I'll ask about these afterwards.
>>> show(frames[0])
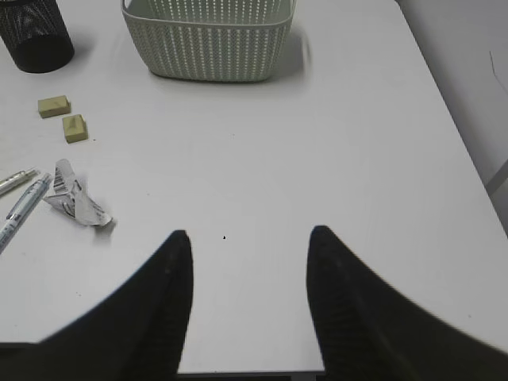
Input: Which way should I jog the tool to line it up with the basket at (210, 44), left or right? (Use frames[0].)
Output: My answer: left.
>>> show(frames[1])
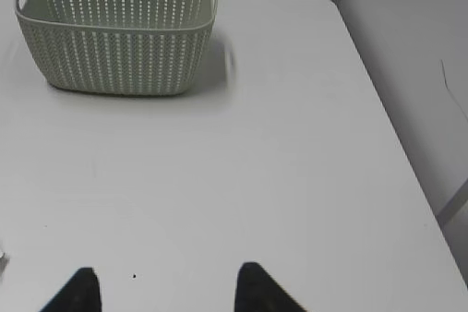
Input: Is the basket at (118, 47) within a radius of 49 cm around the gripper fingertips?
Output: Yes.
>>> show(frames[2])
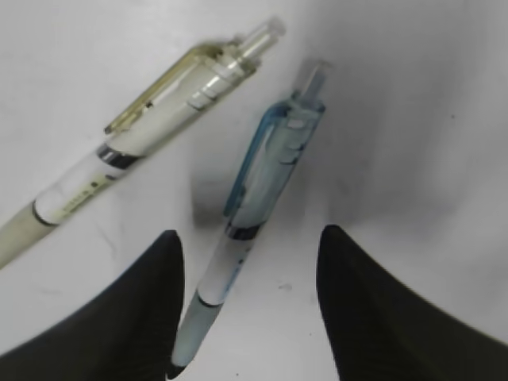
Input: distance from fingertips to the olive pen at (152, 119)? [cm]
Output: Close to 5.1 cm.
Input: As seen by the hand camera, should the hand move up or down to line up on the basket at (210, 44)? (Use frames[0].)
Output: Up.
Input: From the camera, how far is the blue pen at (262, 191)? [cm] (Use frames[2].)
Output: Roughly 12.3 cm.
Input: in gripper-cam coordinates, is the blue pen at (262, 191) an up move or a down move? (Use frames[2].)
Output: Go up.
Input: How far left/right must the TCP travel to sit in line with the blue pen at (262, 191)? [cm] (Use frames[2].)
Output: 0.4 cm to the right or so.
